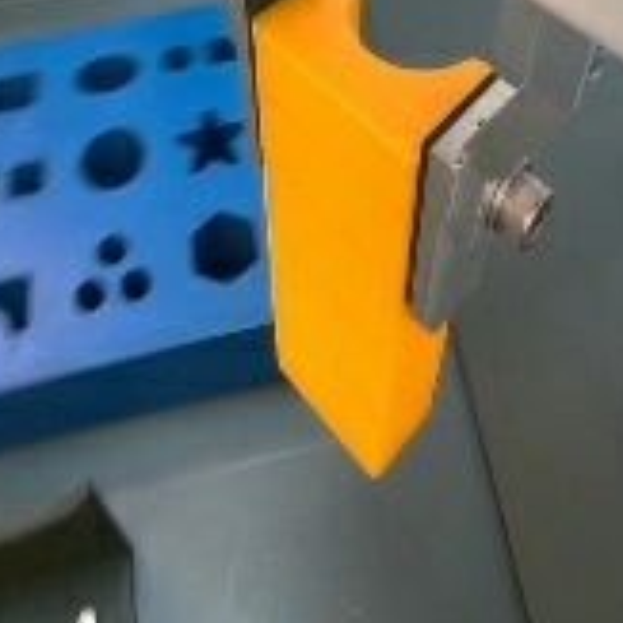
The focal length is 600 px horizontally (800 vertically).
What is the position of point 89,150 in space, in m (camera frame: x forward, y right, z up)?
(0.406, -0.149, 0.081)

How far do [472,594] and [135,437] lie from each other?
20.8cm

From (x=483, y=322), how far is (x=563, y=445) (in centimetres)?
7.8

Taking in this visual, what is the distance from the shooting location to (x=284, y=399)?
37.4cm

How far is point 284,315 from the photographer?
7.08 inches

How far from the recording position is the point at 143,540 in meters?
0.338

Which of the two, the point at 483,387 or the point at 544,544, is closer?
the point at 544,544

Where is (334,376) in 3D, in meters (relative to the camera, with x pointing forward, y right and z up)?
(0.175, 0.007, -0.014)

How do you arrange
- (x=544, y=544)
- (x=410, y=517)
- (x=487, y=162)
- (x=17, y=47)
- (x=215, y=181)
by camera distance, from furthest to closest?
(x=17, y=47) > (x=215, y=181) > (x=410, y=517) > (x=544, y=544) > (x=487, y=162)

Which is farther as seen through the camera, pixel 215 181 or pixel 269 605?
pixel 215 181

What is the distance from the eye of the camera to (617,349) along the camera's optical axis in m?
0.297

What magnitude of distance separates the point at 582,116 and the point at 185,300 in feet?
0.794

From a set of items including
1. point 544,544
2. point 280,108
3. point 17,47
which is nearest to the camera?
point 280,108

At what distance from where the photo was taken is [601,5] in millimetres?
71

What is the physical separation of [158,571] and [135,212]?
0.163 m

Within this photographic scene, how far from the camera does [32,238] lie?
1.213ft

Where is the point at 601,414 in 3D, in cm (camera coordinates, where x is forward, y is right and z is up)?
(29.7, 14.7, -3.9)

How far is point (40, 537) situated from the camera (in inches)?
11.29

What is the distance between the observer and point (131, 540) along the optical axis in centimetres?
33.8

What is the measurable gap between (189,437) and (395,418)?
21.7cm

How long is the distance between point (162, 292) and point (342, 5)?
24.1 cm

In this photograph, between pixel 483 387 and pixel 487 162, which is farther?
pixel 483 387

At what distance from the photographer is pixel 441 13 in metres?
0.448
